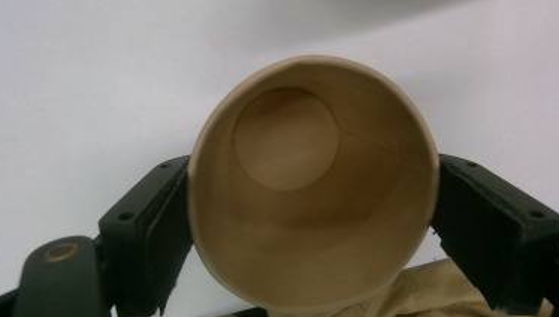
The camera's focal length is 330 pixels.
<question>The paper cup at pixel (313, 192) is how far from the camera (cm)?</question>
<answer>17.2cm</answer>
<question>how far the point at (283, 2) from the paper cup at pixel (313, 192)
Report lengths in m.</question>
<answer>0.138m</answer>
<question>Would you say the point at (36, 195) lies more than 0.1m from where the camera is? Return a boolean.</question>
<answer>true</answer>
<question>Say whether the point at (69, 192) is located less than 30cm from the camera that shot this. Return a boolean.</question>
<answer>true</answer>
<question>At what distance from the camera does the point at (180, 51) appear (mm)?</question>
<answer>225mm</answer>
